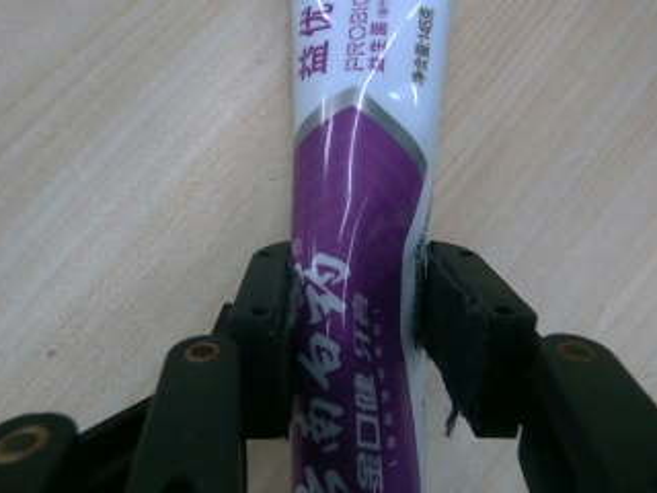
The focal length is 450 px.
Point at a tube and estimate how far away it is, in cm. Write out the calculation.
Position in the image: (370, 44)
Opposite edges: (292, 246), (423, 246)
Span in pixels = 423 - 292 = 131 px
Real span ~ 2.6 cm
Depth = focal length * real span / span in pixels = 450 * 2.6 / 131 = 8.9 cm
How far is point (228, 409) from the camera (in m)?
0.056
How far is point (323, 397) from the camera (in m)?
0.077
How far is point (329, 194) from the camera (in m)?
0.084
